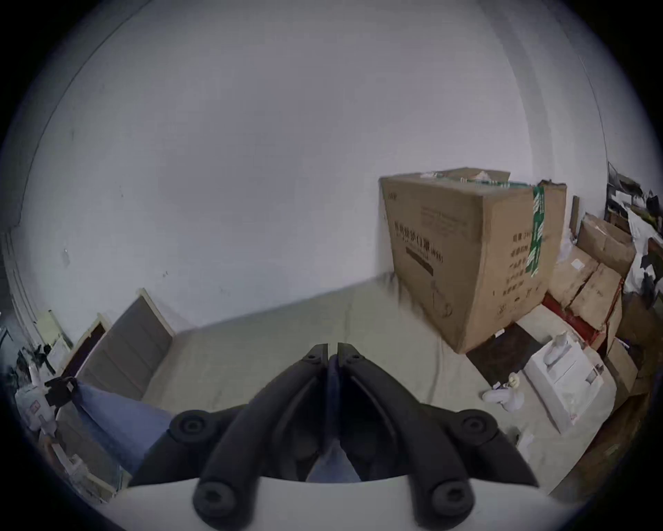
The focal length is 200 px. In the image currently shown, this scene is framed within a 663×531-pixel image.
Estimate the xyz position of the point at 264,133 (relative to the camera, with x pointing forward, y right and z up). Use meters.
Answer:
(0.674, -0.281, 0.557)

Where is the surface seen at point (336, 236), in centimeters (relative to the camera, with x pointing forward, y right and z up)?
(92.2, 2.4, 13.9)

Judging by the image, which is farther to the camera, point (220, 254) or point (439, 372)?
point (220, 254)

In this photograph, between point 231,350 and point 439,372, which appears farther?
point 231,350

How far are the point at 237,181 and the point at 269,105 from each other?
36.1 centimetres

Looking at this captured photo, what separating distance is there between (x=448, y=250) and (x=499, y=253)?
5.75 inches

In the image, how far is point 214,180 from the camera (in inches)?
28.63

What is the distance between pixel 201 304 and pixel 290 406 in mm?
1196

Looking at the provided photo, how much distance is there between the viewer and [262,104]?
2.001ft

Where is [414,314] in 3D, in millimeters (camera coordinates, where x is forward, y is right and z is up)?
(732, 333, -196)

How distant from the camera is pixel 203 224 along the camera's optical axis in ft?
2.631

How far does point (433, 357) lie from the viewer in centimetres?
53.8

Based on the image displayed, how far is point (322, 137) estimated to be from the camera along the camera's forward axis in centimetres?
71.6

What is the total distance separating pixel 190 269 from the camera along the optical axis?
882 mm

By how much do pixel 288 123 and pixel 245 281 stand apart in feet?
2.561

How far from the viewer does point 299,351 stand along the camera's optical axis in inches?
28.52

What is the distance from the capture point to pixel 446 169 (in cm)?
81.3

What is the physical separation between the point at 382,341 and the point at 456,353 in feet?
0.886

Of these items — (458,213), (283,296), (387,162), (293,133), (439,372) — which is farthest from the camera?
(283,296)

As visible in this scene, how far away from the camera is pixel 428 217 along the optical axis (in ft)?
1.780

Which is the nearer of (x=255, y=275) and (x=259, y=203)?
(x=259, y=203)

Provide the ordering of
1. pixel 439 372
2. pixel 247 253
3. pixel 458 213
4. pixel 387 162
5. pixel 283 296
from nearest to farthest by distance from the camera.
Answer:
pixel 458 213
pixel 439 372
pixel 387 162
pixel 247 253
pixel 283 296

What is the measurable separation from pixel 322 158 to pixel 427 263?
59.9 centimetres
